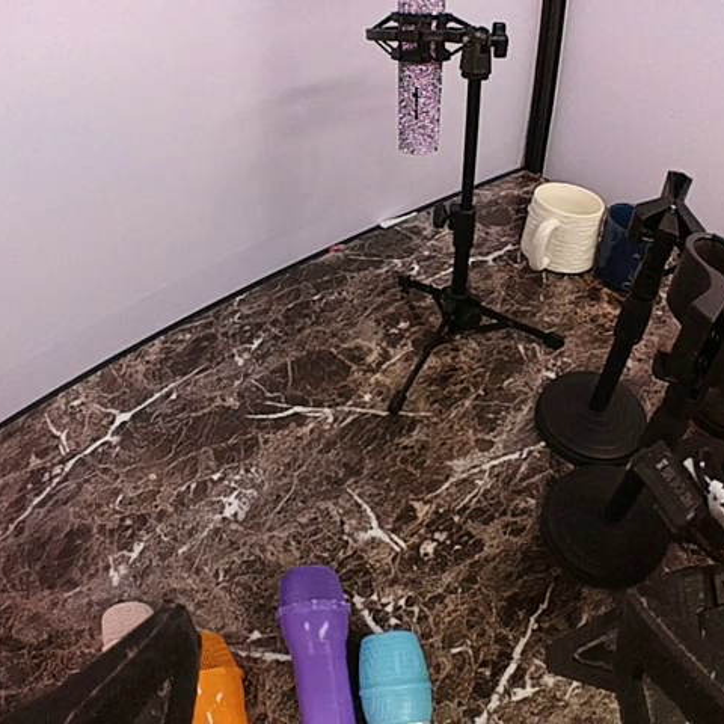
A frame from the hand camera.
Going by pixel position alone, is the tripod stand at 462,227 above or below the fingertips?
Above.
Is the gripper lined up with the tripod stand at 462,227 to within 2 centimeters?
No.
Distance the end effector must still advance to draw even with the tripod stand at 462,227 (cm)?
Approx. 38.0 centimeters.
